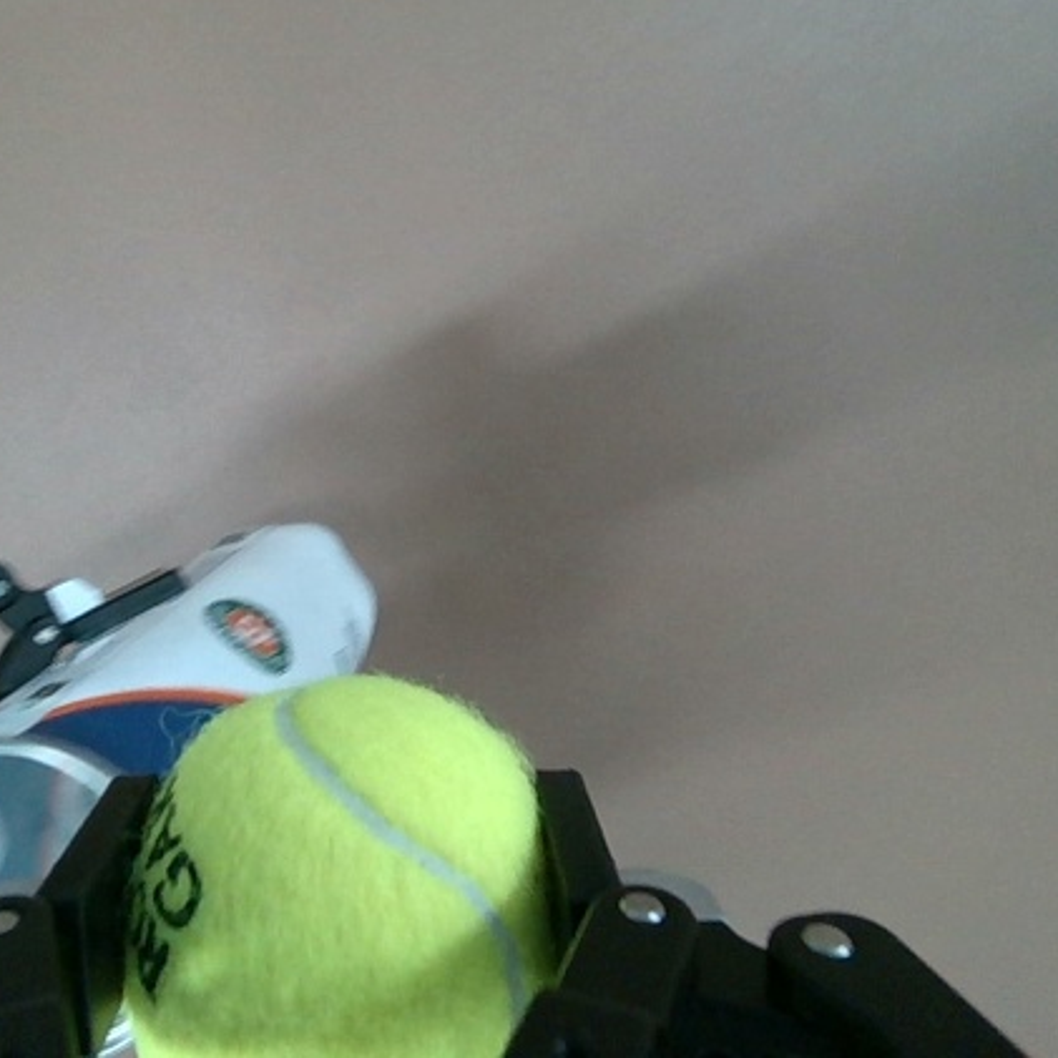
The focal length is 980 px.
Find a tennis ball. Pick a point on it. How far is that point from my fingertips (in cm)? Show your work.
Where the fingertips would meet: pixel (346, 812), depth ≈ 16.4 cm
Tennis ball: pixel (340, 870), depth ≈ 11.6 cm
Forward = object depth - fingertip depth = 11.6 - 16.4 = -4.8 cm
Right of the fingertips ≈ 0.2 cm
Down from the fingertips ≈ -1.0 cm
Straight-line distance = sqrt(forward^2 + right^2 + down^2) = sqrt((-4.8)^2 + 0.2^2 + (-1.0)^2) = 4.9 cm
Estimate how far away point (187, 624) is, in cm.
22.4
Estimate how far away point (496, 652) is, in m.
0.480
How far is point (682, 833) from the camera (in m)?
0.485
